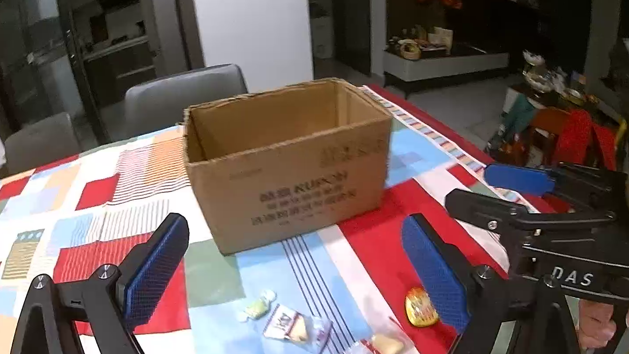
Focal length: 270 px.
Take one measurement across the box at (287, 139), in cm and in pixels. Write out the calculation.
Actual span ≈ 20.2 cm
Edges: (277, 90), (308, 231)
Span in the image = √((308 − 277)² + (231 − 90)²) = 144 px
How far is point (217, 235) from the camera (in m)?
0.296
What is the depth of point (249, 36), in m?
1.336
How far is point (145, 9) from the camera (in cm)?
127.6
